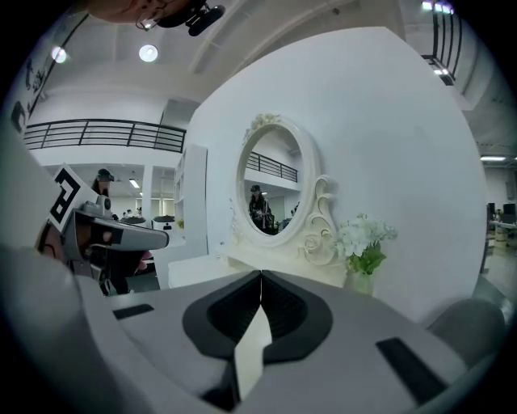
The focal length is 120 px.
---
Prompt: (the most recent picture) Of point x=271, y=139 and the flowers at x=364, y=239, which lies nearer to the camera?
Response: The flowers at x=364, y=239

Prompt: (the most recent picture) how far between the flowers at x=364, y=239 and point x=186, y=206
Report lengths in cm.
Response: ~139.9 centimetres

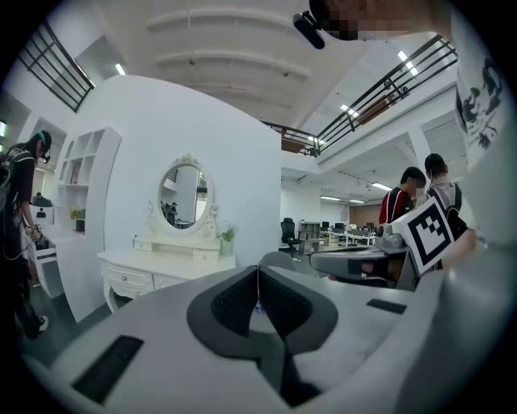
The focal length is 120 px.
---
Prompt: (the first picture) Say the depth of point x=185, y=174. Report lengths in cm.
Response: ~118.2 centimetres

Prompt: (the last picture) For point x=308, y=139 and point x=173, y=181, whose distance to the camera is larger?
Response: Point x=308, y=139

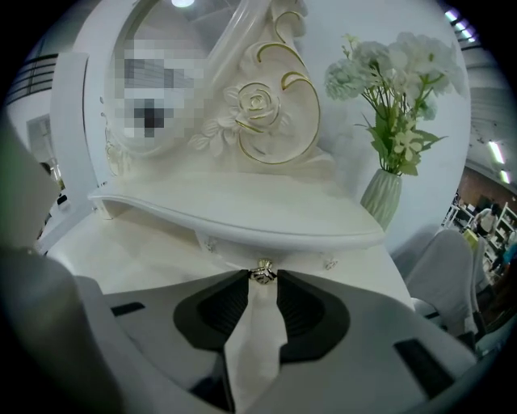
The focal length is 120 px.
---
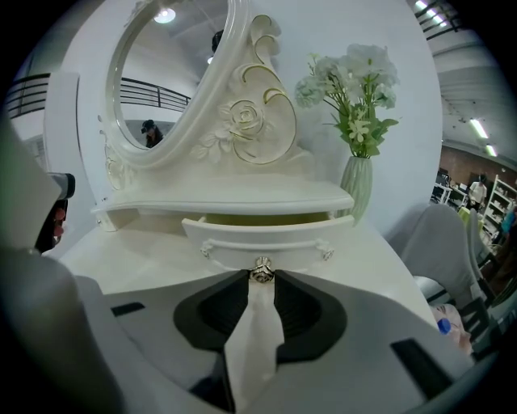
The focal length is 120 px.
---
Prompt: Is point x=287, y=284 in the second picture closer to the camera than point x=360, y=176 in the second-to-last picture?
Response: Yes

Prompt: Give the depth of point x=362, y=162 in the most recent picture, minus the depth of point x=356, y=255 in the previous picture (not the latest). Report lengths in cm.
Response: -2.3 centimetres

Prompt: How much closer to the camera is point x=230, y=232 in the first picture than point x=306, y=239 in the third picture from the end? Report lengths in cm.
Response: 352.6 centimetres

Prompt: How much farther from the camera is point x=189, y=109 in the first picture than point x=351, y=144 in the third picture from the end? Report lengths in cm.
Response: 125.8 centimetres

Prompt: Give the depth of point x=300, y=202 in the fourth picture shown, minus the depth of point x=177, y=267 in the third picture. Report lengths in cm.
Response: -3.2 centimetres

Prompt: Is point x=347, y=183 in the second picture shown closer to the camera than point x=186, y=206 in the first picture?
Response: No

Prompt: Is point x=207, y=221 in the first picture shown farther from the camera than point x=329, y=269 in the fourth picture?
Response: Yes

